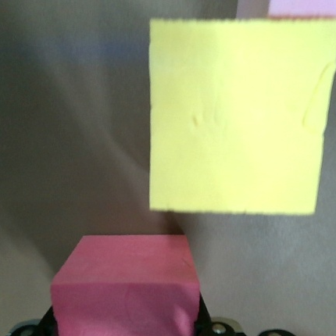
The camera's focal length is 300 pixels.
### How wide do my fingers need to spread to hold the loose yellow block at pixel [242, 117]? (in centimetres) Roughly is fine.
6 centimetres

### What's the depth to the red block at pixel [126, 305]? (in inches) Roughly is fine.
4 inches

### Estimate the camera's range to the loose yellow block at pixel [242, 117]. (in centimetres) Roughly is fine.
10 centimetres

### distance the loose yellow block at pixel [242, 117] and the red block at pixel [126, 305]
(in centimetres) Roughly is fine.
8 centimetres

